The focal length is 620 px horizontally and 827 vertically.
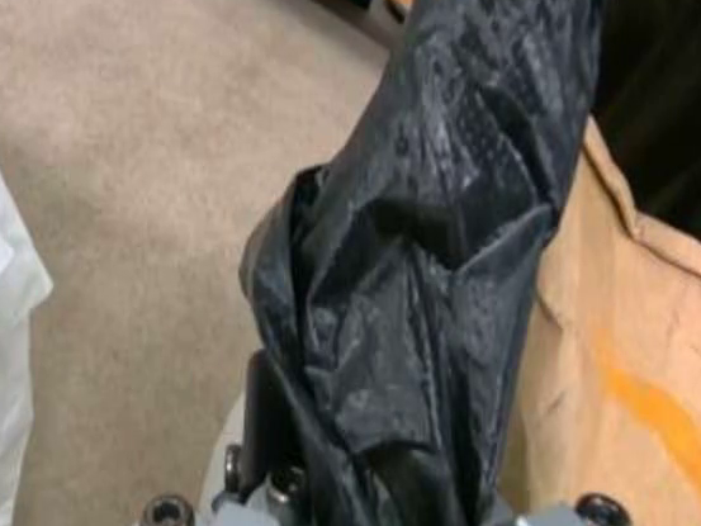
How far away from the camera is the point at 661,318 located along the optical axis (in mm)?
155

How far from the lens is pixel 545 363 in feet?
0.45

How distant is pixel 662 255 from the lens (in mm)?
161

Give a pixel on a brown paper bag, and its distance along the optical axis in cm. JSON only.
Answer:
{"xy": [691, 388], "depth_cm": 15.1}

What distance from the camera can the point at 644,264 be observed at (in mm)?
158

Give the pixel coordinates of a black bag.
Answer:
(424,211)
